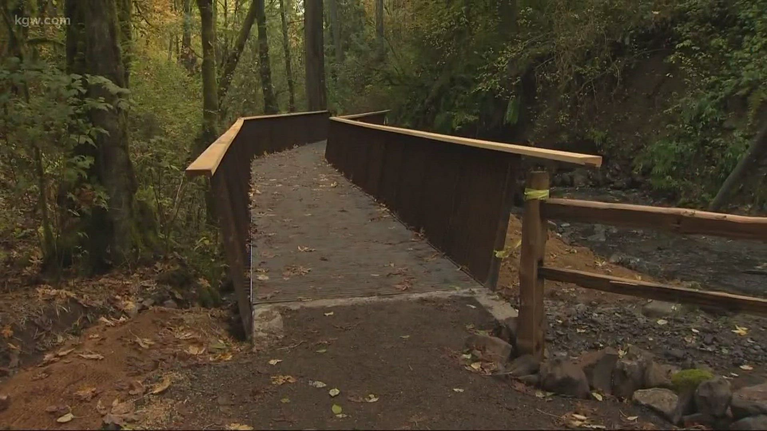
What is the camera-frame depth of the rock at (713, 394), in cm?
344.1
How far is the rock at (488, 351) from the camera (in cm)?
429.7
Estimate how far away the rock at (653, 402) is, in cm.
361.5
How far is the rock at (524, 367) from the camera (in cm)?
405.5
